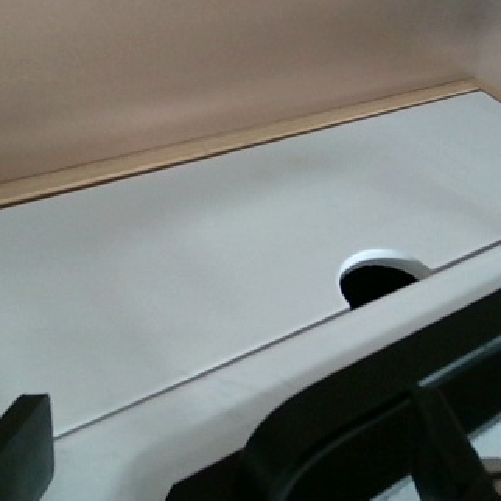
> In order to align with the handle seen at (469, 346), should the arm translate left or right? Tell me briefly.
The lateral correction needed for the handle seen at (469, 346) is to the right.
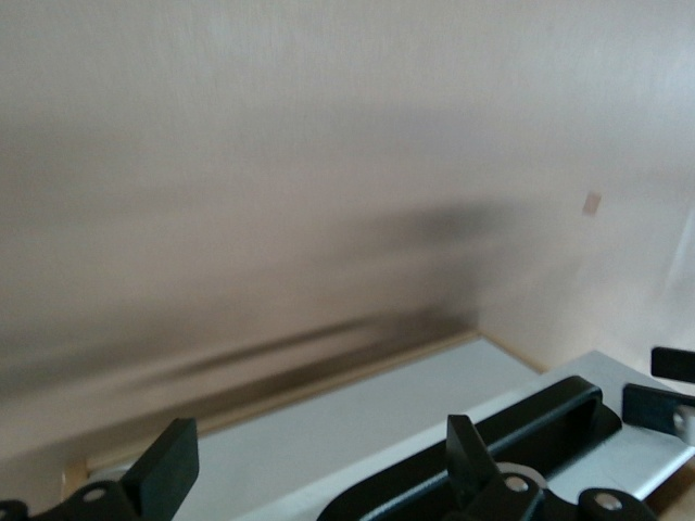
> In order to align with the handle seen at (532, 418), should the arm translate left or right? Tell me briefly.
The lateral correction needed for the handle seen at (532, 418) is to the right.
